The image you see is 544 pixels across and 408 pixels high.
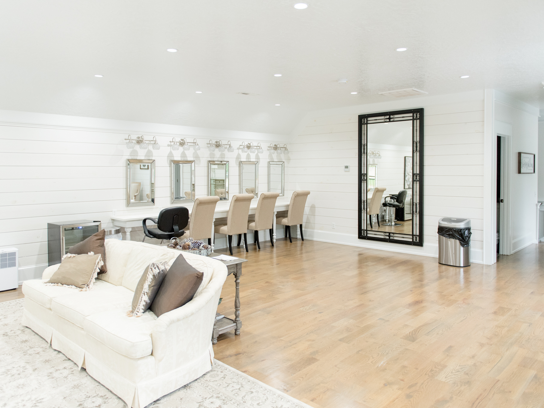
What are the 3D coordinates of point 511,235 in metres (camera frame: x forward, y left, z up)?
(6.82, -3.96, -0.51)

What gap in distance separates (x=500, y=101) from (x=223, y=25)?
4.80 metres

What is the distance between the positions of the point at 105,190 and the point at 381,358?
4.48 m

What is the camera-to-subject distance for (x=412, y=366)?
115 inches

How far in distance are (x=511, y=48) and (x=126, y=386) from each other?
14.3 ft

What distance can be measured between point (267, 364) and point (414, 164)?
482 cm

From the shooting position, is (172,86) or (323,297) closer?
(323,297)

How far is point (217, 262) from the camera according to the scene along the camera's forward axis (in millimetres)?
3060

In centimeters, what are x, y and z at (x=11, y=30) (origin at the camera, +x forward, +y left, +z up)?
(325, 211, 141)

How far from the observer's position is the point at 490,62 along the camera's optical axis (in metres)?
4.44

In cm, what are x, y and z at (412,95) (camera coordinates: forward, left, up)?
(633, -218, 168)

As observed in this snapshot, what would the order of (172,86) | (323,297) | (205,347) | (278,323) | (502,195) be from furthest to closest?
1. (502,195)
2. (172,86)
3. (323,297)
4. (278,323)
5. (205,347)

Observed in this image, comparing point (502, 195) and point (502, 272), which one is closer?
point (502, 272)

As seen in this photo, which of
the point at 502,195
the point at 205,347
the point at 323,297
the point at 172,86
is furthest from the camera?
the point at 502,195

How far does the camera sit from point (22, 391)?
99.2 inches

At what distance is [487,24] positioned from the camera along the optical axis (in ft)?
10.8

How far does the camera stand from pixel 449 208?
6418 millimetres

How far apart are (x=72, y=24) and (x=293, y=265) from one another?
4.12 m

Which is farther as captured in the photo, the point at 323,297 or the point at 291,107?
the point at 291,107

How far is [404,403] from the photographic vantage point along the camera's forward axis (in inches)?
96.3

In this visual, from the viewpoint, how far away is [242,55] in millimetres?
4065

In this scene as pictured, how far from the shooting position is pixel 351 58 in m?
4.23

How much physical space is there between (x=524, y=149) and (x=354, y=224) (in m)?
3.16
